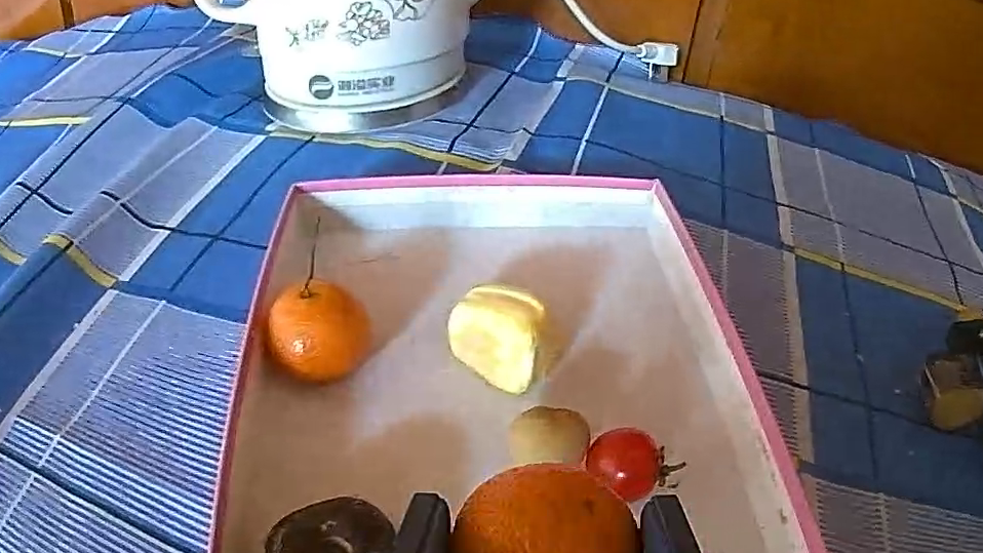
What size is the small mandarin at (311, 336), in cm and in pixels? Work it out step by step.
Physical size ≈ 3.9 cm
Edges: (280, 368), (352, 296)
Size in pixels = sqrt((352 - 280)^2 + (368 - 296)^2) = 102 px
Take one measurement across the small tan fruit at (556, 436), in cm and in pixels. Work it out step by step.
Physical size ≈ 2.8 cm
Edges: (508, 435), (590, 437)
Size in pixels = sqrt((590 - 508)^2 + (437 - 435)^2) = 82 px
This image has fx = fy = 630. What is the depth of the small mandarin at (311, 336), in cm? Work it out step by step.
Depth = focal length * physical size / size in pixels = 630 * 3.9 / 102 = 24.1 cm
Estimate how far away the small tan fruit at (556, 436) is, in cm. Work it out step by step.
Depth = focal length * physical size / size in pixels = 630 * 2.8 / 82 = 21.5 cm
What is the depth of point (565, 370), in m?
0.262
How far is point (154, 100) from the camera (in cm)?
38.4
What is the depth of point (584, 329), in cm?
27.9
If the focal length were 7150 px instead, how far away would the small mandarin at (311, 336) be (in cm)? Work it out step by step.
Depth = focal length * physical size / size in pixels = 7150 * 3.9 / 102 = 273.4 cm
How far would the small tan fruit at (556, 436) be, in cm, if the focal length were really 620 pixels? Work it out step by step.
Depth = focal length * physical size / size in pixels = 620 * 2.8 / 82 = 21.2 cm
